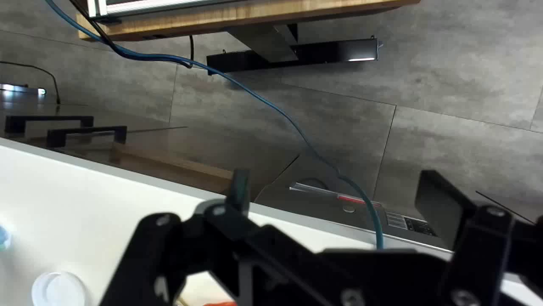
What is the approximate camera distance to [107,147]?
0.665m

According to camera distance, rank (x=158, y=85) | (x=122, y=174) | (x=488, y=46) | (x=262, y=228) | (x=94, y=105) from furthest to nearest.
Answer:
(x=94, y=105) → (x=158, y=85) → (x=488, y=46) → (x=122, y=174) → (x=262, y=228)

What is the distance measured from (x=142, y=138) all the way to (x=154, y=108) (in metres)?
0.619

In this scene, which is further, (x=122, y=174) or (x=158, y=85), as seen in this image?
(x=158, y=85)

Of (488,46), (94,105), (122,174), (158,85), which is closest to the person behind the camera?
(122,174)

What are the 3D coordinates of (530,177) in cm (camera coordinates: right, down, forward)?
(93.7, 8.4, 113.8)

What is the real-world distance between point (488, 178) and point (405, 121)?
0.366 m

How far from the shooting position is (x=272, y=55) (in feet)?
3.281

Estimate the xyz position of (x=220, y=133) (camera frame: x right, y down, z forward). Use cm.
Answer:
(-23.4, -9.1, 138.4)

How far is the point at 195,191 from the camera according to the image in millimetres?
469

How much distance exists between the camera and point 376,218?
436 mm

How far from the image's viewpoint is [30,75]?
1581 millimetres

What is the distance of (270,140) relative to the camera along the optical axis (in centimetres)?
133.6

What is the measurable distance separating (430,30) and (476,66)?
0.678 feet

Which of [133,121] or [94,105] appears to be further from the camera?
[94,105]

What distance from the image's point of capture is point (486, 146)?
3.789 ft

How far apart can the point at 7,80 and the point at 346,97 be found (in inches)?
67.72

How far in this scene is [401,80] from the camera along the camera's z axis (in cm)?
118.8

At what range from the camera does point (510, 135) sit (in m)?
1.133

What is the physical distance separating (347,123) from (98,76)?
46.77 inches

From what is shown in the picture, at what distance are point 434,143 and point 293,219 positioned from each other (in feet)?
3.190

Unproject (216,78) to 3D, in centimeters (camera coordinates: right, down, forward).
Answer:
(-24.7, -32.6, 135.2)

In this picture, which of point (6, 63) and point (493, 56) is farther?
point (6, 63)
